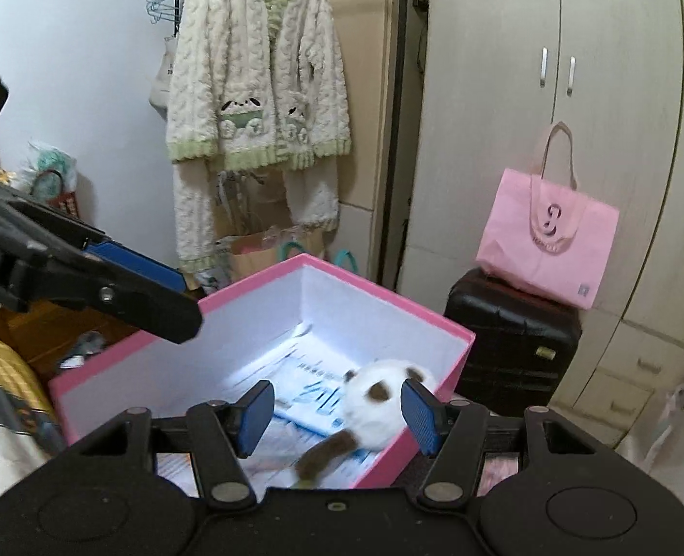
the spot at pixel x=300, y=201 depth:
1.241 meters
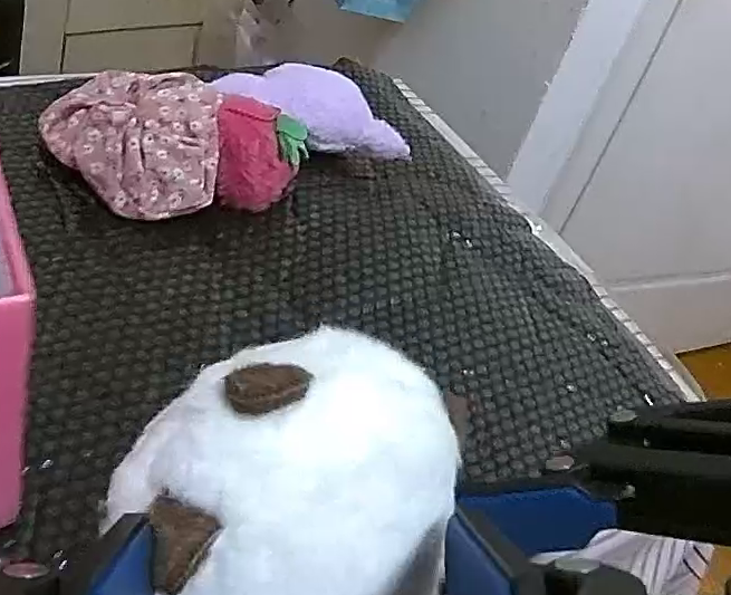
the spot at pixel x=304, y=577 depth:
0.142 meters
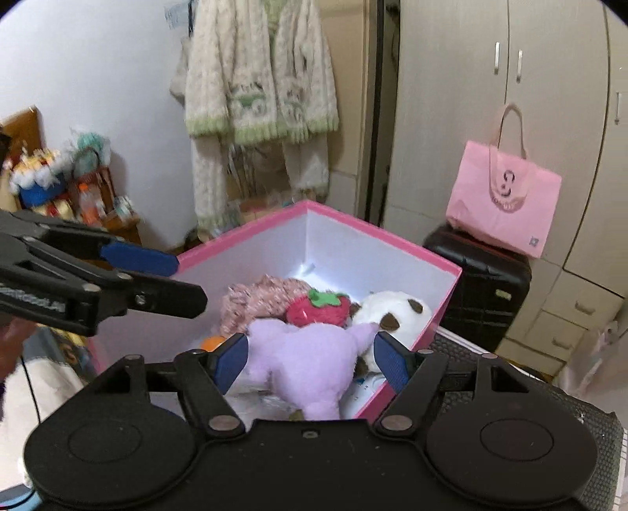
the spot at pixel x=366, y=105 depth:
0.992 meters
